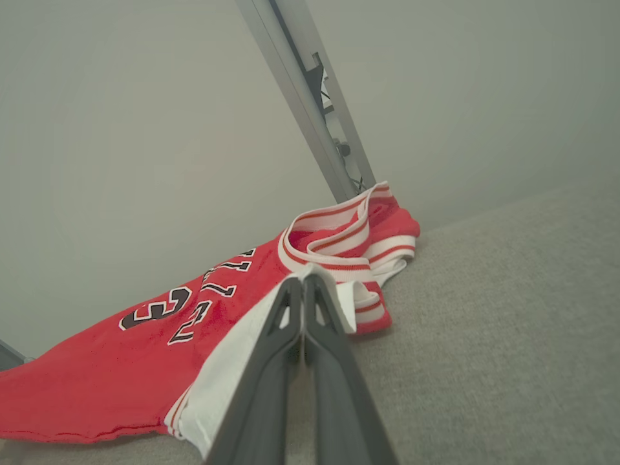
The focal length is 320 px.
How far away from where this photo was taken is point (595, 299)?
0.172m

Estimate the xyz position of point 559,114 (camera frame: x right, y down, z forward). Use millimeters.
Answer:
(317, -150, 419)

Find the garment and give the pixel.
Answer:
[110,374]

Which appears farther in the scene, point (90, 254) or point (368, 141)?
point (90, 254)

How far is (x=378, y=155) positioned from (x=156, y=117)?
0.350 metres

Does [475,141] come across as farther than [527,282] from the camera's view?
Yes

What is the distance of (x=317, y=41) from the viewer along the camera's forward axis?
432 millimetres

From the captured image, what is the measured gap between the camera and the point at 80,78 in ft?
1.617

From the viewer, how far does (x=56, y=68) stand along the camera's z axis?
0.489 metres

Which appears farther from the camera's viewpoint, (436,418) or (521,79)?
(521,79)

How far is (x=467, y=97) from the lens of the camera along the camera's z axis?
43.0 cm

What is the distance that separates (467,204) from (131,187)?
22.37 inches

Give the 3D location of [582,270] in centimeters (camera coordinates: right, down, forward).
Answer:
(15.3, 2.2, 18.0)

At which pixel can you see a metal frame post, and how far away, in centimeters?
[306,103], 46.8 centimeters

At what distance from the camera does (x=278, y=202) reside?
54.0cm

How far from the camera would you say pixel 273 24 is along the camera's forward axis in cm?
42.8

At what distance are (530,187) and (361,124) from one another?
259 millimetres

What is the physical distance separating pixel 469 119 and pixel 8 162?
0.796 m

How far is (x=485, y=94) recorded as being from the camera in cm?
42.5
